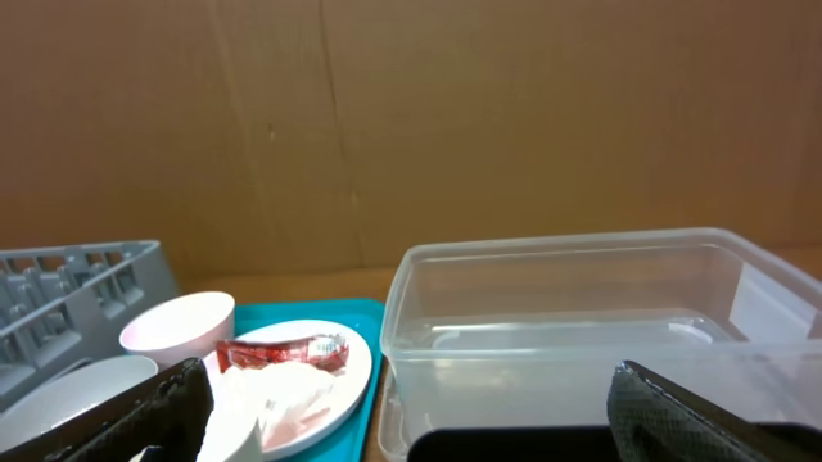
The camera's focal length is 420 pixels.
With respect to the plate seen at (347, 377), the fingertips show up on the right side of the frame.
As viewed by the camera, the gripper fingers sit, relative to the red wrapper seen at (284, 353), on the right.
